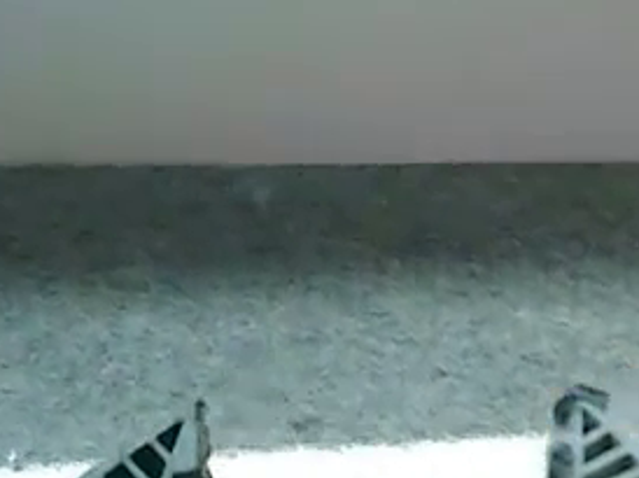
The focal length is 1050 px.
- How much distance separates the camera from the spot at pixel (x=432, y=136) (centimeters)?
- Somewhere near 52.0 centimeters.
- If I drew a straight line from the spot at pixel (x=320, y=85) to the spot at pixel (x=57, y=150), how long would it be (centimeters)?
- About 12.5 centimeters apart.
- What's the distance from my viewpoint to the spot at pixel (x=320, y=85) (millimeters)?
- Its depth is about 489 millimeters.
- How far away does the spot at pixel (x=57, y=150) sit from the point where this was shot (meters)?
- That's 0.476 meters.
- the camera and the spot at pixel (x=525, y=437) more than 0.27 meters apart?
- Yes
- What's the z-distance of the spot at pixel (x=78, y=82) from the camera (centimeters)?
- Depth: 46.0 centimeters.
